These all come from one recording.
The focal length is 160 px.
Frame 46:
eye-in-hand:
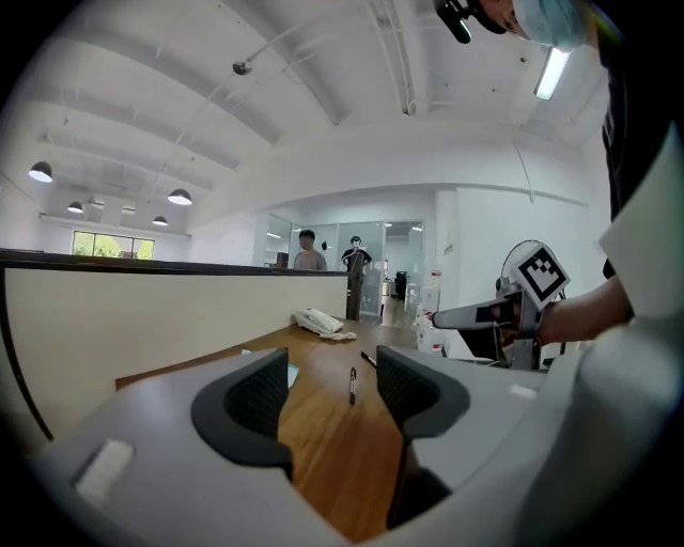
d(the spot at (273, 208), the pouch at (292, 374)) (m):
3.38
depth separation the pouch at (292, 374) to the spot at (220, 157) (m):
2.52
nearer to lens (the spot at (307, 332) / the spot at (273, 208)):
spot at (307, 332)
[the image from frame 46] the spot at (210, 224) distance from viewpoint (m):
3.78
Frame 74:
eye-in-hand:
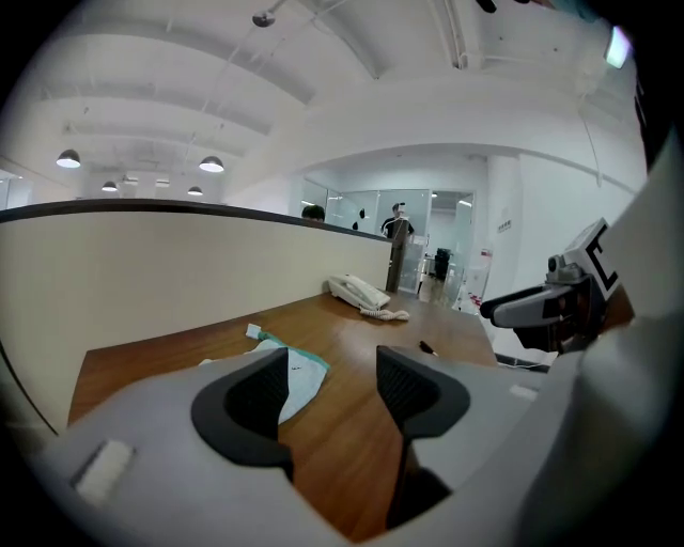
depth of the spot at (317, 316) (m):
0.45
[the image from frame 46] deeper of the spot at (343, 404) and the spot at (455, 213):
spot at (455, 213)
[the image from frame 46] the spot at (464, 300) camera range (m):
1.51
